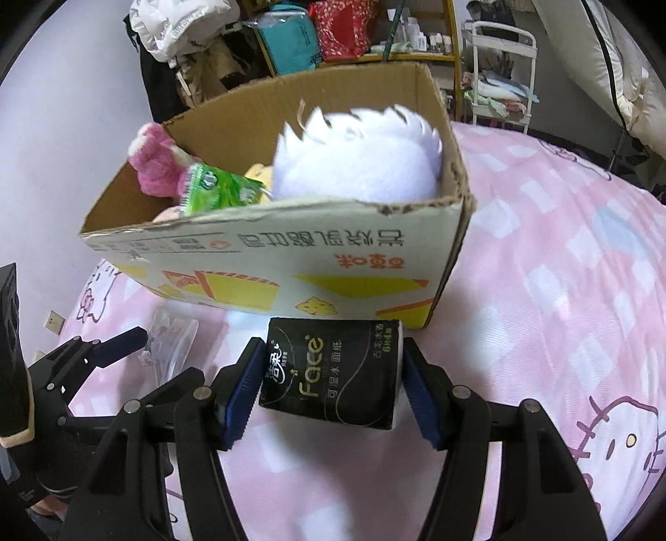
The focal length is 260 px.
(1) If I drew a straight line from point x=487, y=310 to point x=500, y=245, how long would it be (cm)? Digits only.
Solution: 5.8
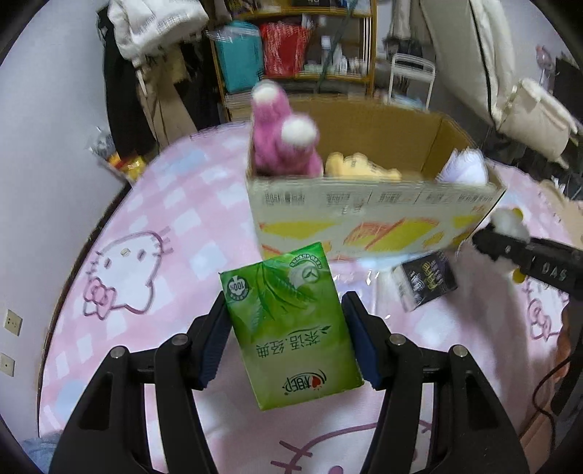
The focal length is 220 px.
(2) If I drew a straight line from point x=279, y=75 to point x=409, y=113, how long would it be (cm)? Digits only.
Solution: 80.9
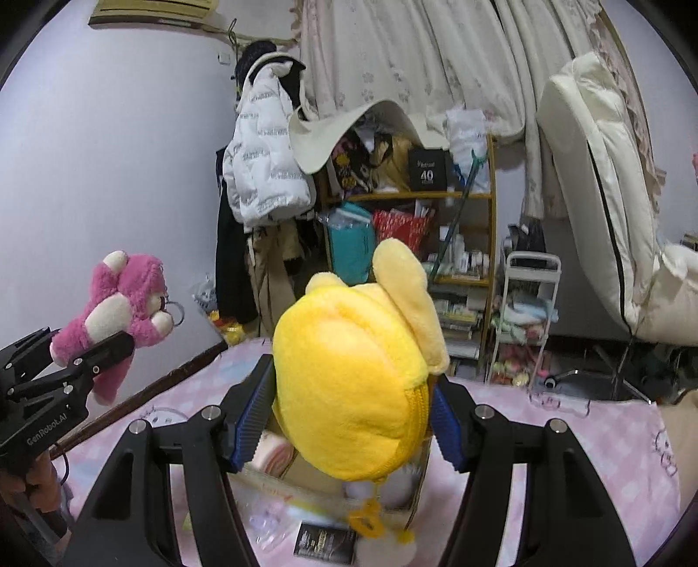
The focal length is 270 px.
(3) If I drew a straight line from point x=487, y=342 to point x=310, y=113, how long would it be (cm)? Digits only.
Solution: 132.8
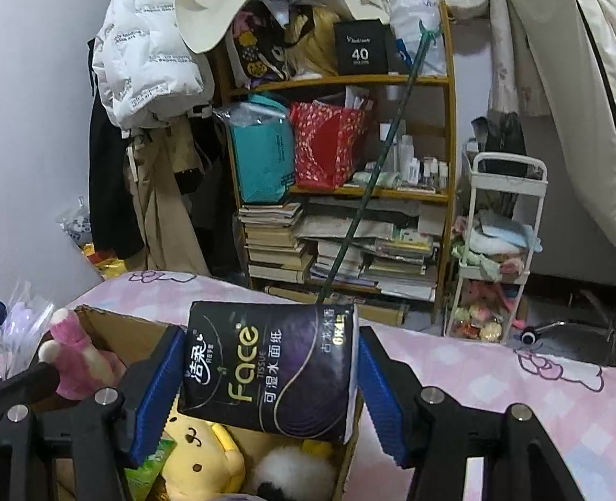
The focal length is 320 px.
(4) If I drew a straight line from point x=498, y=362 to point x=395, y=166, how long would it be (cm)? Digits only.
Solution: 73.6
